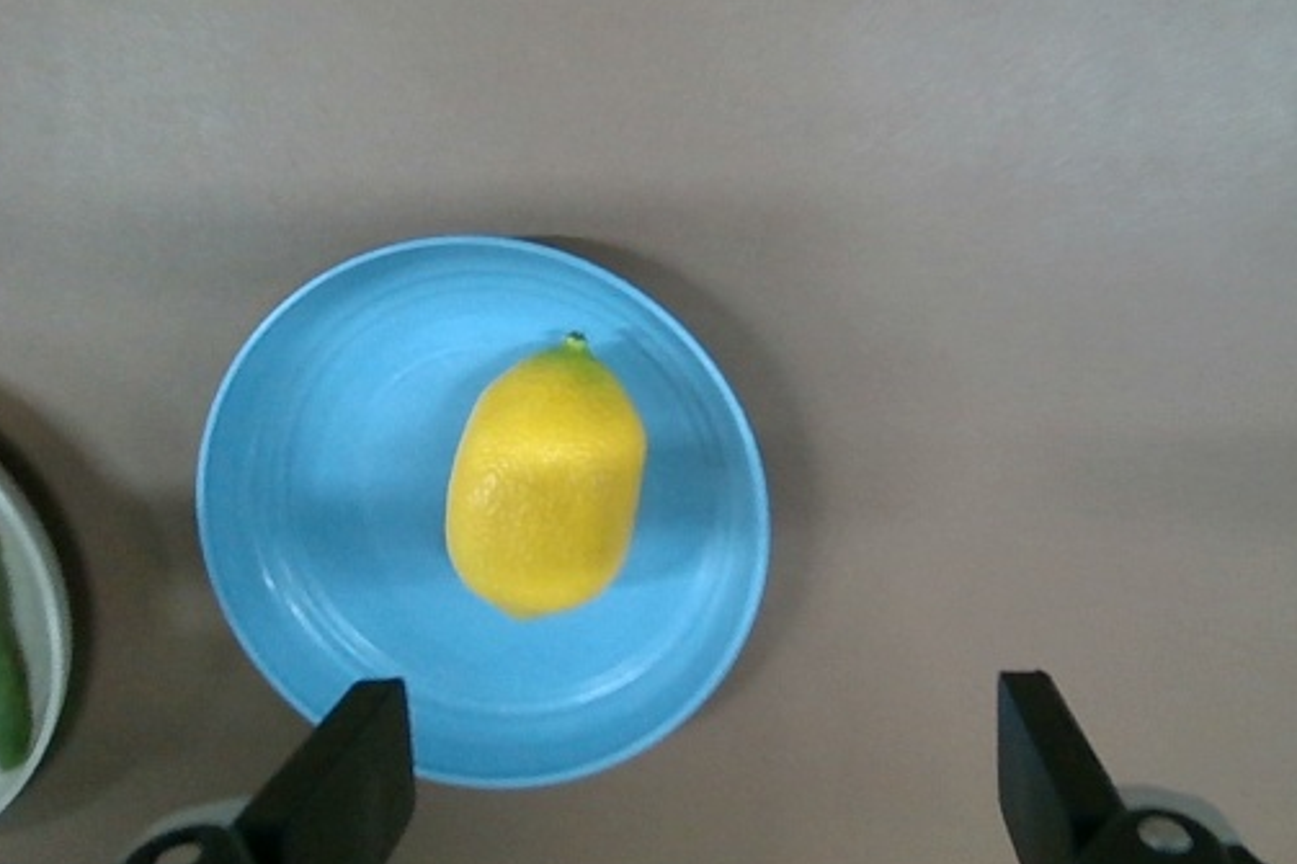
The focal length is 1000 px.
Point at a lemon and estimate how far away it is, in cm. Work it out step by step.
Pixel: (547, 481)
Opposite edges: (514, 617), (580, 336)
Span in the image = √((580 - 514)² + (617 - 336)²) = 289 px
Real span ≈ 9.1 cm
Distance = focal length × real span / span in the image = 1000 × 9.1 / 289 = 31.5 cm
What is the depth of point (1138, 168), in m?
0.341
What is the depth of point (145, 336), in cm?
36.2
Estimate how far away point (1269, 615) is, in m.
0.362
